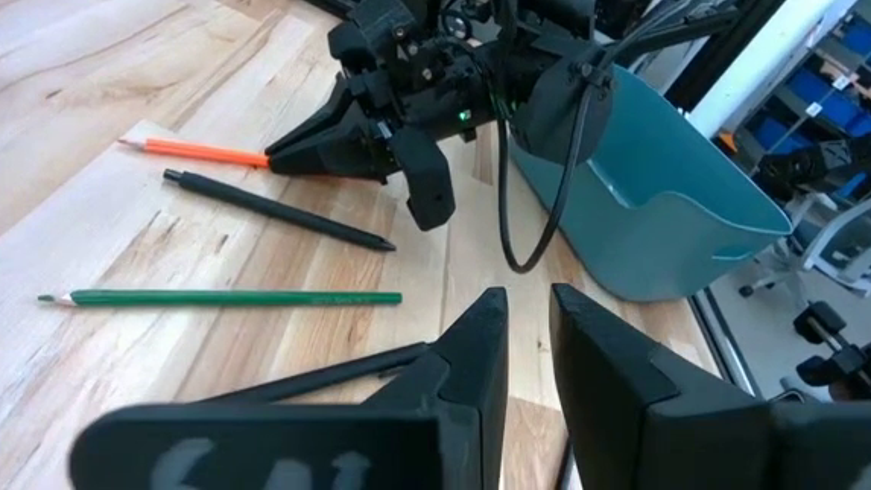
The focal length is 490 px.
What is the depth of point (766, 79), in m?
4.498
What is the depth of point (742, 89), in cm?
409.4
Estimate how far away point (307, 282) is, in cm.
29.2
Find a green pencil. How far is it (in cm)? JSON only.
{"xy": [82, 299], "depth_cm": 21.8}
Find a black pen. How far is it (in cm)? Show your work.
Position in the image: (190, 180)
Edges: (164, 173), (394, 249)
Size in the image = √((394 − 164)² + (249 − 173)²) = 242 px
Real size ≈ 14.6 cm
Depth = focal length × real size / size in the image = 490 × 14.6 / 242 = 29.6 cm
